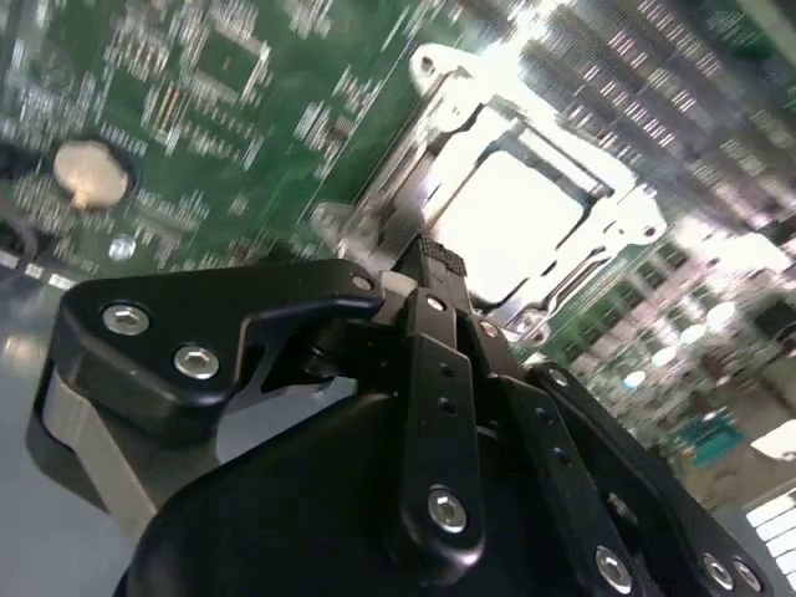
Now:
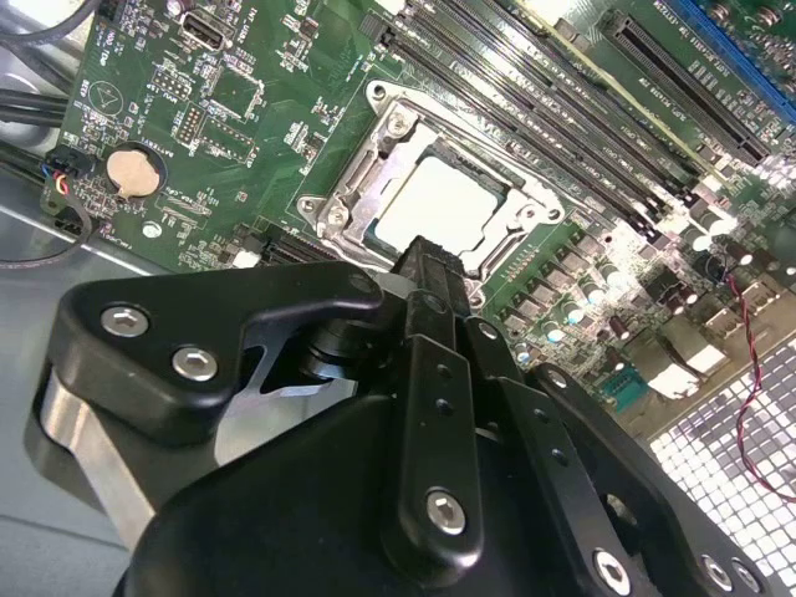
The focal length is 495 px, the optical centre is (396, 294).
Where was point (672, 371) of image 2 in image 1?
[785, 429]
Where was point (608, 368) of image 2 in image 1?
[689, 414]
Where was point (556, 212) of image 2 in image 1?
[652, 228]
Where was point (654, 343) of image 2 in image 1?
[754, 386]
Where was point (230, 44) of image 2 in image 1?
out of view
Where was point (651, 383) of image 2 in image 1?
[753, 441]
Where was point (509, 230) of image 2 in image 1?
[589, 252]
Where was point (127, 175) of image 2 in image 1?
[84, 177]
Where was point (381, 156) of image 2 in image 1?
[429, 152]
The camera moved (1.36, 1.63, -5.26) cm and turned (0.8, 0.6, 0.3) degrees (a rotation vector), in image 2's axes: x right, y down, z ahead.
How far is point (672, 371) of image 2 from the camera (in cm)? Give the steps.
Match in image 1: (785, 429)
Lens distortion: small
Without the rotation = (785, 429) rotated by (-0.8, -0.6, -0.3) degrees = (779, 433)
Disparity in x = 779 - 672 = 107 px
Pixels from centre = 779 - 396 = 383 px
Depth = (focal length × move right - pixels from centre × move ahead) / disparity = (495 × 1.36 - 383 × (-5.26)) / 107 = (673.2 - (-2014.58)) / 107 = 2687.78 / 107 = 25.1 cm
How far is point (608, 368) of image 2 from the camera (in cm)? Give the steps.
Match in image 1: (689, 414)
Lens distortion: small
Without the rotation = (689, 414) rotated by (-0.8, -0.6, -0.3) degrees = (684, 419)
Disparity in x = 684 - 608 = 76 px
Pixels from centre = 684 - 396 = 288 px
Depth = (focal length × move right - pixels from centre × move ahead) / disparity = (495 × 1.36 - 288 × (-5.26)) / 76 = (673.2 - (-1514.88)) / 76 = 2188.08 / 76 = 28.8 cm
